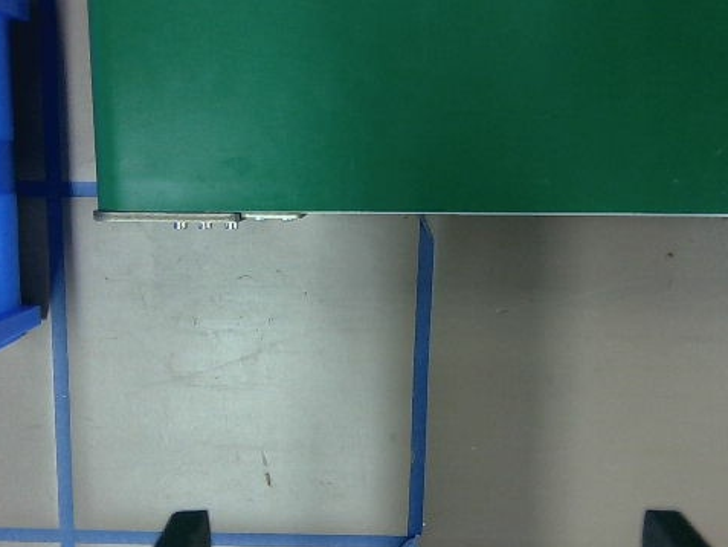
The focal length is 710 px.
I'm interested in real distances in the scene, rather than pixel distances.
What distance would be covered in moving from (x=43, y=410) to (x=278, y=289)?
0.179 metres

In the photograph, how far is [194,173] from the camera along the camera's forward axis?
38.3cm

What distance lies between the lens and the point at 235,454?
19.02 inches

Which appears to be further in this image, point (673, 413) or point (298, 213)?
point (673, 413)

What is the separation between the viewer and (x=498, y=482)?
48.5 cm

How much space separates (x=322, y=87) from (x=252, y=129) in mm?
44

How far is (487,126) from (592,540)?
30.3 cm

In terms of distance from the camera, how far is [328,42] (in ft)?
1.228

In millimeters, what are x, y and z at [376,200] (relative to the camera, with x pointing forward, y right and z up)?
(384, 7, 39)

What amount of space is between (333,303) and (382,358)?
49mm

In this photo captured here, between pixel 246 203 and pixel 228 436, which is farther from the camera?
pixel 228 436

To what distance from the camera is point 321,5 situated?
0.371m

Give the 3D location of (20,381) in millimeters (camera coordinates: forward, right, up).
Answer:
(475, -228, -72)

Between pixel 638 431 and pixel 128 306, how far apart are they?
352 mm

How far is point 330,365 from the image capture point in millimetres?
473

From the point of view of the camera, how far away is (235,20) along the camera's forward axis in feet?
1.221

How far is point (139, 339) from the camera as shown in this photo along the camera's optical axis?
0.471 m

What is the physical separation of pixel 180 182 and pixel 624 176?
24.1 centimetres

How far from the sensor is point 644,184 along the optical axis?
383mm

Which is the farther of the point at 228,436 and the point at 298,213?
the point at 228,436

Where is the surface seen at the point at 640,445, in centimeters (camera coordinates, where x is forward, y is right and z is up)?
(48.1, 18.9, -11.7)
